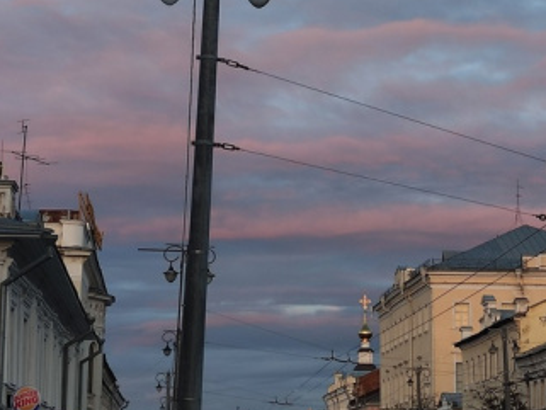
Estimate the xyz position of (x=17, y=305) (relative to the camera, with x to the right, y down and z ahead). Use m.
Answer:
(-6.81, 2.69, 35.00)

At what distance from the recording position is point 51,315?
45.9 meters

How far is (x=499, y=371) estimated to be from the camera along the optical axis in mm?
77946

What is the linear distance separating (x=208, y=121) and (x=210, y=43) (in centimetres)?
83

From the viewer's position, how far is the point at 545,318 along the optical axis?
75.4 metres

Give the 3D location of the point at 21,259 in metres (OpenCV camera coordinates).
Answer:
(-6.43, 1.40, 33.58)

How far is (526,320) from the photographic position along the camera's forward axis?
75.4m

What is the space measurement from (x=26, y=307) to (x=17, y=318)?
229 cm

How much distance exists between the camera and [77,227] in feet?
199

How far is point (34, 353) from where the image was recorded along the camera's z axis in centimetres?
3998

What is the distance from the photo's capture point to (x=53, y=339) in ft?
154

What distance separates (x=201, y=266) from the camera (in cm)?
1310

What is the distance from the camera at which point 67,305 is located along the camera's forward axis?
1896 inches

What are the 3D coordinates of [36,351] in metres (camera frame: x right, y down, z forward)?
(-7.33, 4.55, 40.58)
